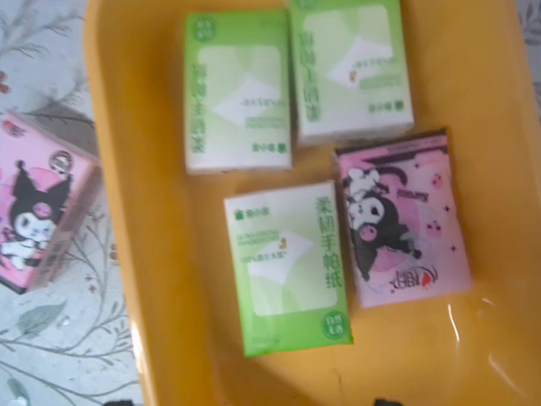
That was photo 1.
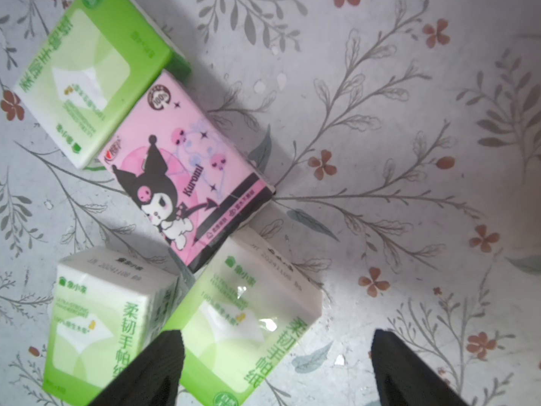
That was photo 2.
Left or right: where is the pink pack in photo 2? Left.
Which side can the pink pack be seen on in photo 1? Right.
